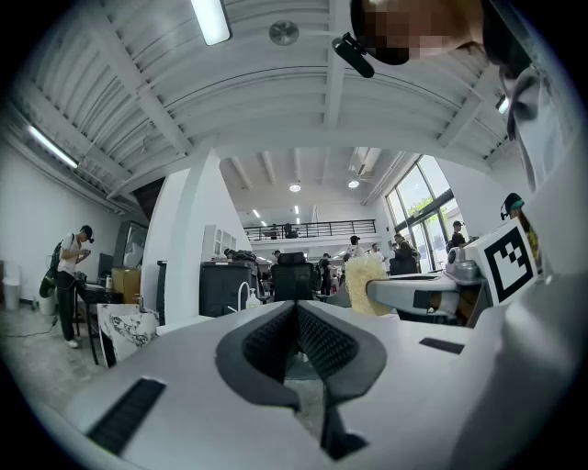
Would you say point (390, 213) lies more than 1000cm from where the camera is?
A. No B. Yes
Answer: A
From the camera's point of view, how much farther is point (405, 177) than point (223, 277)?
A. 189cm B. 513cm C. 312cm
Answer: C
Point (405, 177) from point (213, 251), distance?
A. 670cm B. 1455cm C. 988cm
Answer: A
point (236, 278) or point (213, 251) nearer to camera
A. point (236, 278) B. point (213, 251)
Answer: A
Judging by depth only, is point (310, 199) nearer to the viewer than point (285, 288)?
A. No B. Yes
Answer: A
